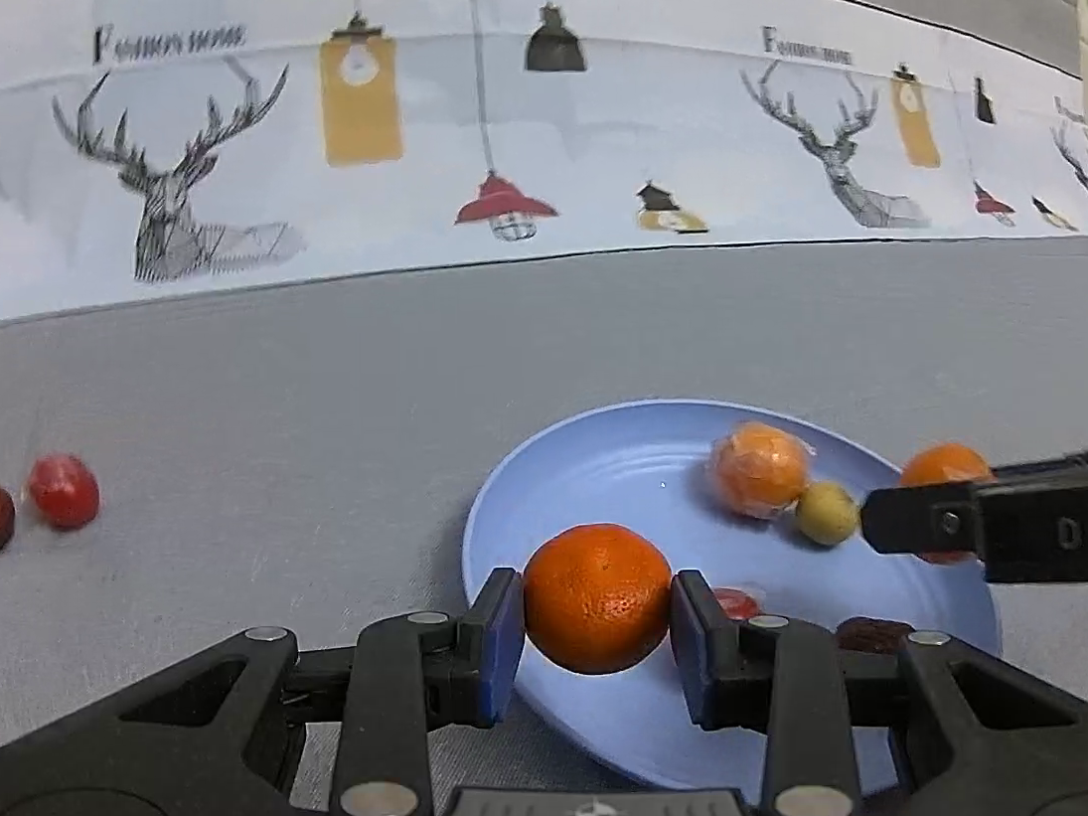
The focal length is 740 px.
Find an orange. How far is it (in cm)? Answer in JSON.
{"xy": [598, 584], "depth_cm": 15.1}
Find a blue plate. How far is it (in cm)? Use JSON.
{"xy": [631, 463], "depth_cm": 32.4}
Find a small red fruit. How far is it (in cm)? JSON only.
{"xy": [63, 486], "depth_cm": 23.8}
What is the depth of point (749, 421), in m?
0.313
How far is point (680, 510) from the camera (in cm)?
31.0
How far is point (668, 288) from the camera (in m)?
0.503
